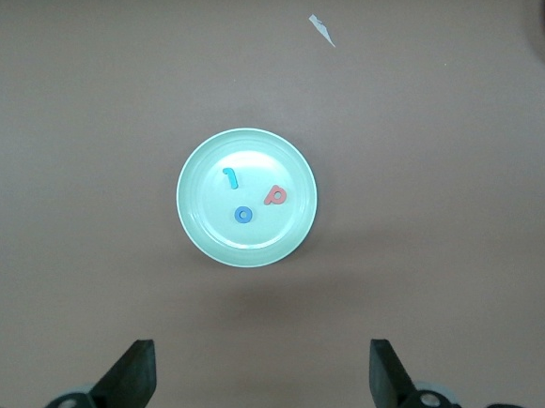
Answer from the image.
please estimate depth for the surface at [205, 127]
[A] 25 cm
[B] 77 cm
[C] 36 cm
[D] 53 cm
D

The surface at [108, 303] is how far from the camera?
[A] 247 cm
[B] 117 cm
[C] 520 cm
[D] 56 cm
D

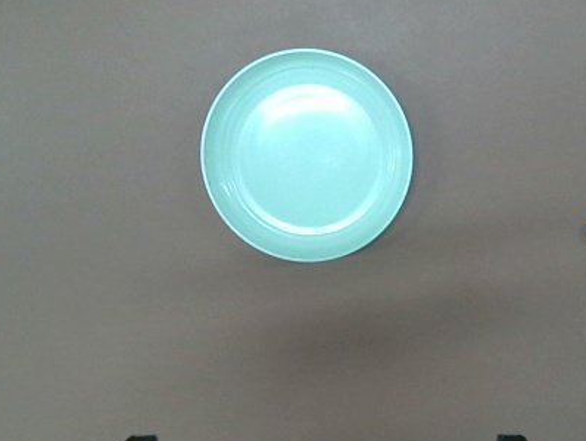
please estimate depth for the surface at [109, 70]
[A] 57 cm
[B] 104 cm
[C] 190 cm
A

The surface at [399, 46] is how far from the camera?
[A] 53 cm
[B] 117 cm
A

